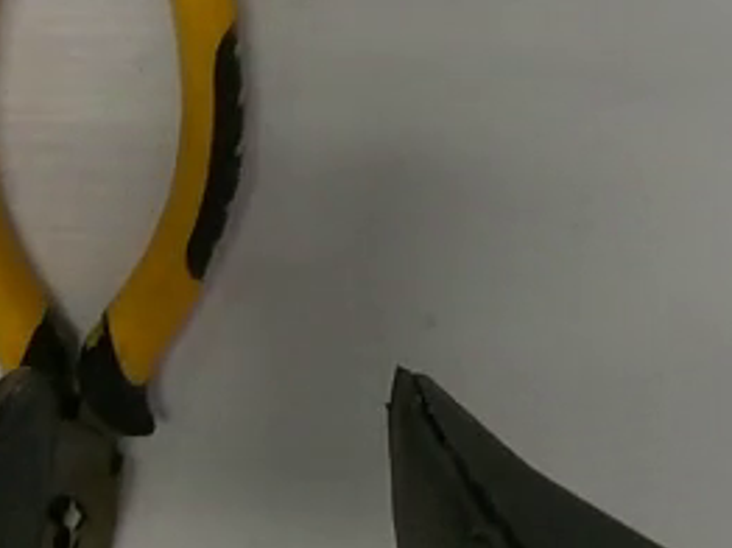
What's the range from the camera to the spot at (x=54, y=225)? 0.216 m.
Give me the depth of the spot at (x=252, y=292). 0.226 m.
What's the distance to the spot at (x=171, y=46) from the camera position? 0.203 m.
